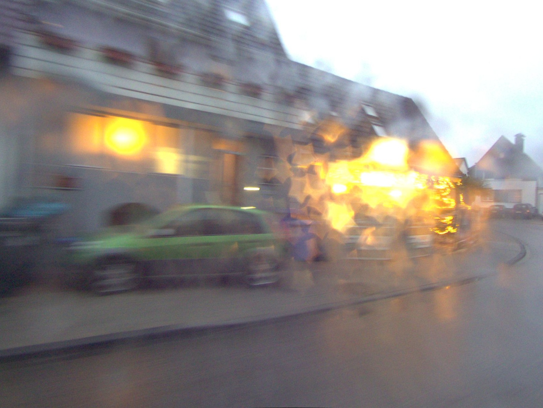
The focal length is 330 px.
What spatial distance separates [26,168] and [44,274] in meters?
2.29

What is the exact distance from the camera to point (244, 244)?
609 cm

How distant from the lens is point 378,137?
48.3 ft

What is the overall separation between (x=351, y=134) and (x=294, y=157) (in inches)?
204

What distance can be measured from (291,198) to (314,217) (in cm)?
140

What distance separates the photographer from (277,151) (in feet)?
34.4

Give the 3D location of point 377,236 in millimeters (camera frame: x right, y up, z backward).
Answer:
(2924, -860, -9039)

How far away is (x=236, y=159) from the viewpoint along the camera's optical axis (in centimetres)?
1109

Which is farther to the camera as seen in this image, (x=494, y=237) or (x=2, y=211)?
(x=494, y=237)

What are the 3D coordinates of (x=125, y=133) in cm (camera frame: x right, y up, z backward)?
(-360, 167, -857)

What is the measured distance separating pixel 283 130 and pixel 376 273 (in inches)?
186

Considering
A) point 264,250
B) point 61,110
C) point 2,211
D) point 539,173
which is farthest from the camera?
point 539,173

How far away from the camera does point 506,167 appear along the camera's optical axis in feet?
130

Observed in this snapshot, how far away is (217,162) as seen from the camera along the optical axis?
9580mm

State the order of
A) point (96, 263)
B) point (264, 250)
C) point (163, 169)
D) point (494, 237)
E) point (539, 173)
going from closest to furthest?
point (96, 263) → point (264, 250) → point (163, 169) → point (494, 237) → point (539, 173)

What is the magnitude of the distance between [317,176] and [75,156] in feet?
19.2

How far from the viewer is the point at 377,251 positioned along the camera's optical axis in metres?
9.05

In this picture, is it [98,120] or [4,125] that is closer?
[4,125]

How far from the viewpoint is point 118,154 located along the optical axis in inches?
333

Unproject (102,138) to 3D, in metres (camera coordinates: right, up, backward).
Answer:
(-4.01, 1.50, -8.29)

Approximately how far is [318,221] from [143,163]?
475 cm

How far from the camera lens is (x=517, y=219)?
3491 cm

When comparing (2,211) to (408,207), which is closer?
(2,211)
